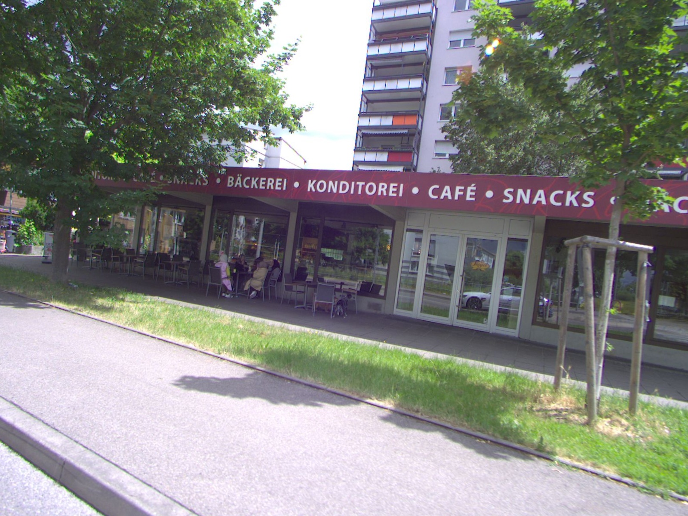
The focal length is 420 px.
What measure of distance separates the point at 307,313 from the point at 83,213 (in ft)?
19.1

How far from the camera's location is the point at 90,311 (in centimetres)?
725

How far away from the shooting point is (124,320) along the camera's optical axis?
693 cm

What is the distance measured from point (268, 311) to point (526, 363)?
6.25 m

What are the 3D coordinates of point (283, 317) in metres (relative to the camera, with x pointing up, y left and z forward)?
(-1.43, 1.51, 10.36)

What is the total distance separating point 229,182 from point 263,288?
3183 millimetres

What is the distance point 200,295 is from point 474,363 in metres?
8.58

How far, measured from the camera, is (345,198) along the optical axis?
1019 centimetres

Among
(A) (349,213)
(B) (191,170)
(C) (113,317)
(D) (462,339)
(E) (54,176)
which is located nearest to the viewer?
(C) (113,317)

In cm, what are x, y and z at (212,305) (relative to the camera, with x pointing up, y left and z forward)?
(-120, 350, 1106)

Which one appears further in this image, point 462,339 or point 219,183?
point 219,183

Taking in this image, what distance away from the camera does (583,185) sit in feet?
16.4

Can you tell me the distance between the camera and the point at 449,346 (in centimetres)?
920

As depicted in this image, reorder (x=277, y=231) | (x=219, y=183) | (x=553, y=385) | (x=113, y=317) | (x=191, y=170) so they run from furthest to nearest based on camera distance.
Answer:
(x=277, y=231), (x=219, y=183), (x=191, y=170), (x=113, y=317), (x=553, y=385)

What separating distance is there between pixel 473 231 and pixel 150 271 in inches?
479

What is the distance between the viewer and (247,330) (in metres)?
8.15

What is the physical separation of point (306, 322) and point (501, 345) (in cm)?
459

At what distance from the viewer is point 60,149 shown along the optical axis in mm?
7305

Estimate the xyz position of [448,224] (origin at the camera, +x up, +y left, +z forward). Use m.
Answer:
(0.90, -2.89, 12.02)

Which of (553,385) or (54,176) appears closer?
(553,385)

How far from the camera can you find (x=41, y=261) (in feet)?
56.2

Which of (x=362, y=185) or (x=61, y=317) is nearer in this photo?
(x=61, y=317)

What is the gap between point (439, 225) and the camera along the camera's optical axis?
1212cm
